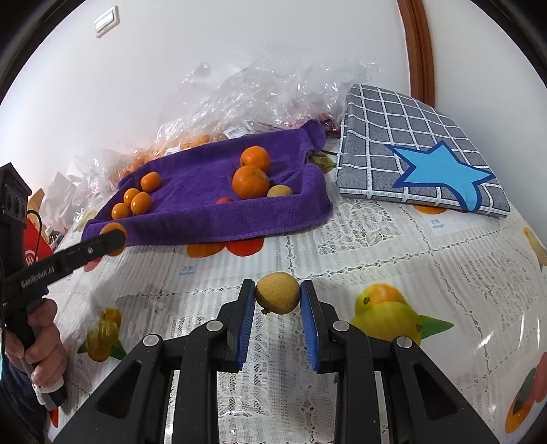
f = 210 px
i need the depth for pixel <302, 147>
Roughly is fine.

approximately 257 mm

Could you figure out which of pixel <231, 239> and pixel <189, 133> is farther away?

pixel <189, 133>

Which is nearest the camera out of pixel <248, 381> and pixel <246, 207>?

pixel <248, 381>

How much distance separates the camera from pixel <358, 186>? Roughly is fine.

approximately 199 mm

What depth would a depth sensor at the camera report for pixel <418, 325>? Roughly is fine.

approximately 107 mm

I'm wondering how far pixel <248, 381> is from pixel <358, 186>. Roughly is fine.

approximately 194 mm

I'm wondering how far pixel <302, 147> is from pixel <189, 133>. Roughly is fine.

approximately 302 mm

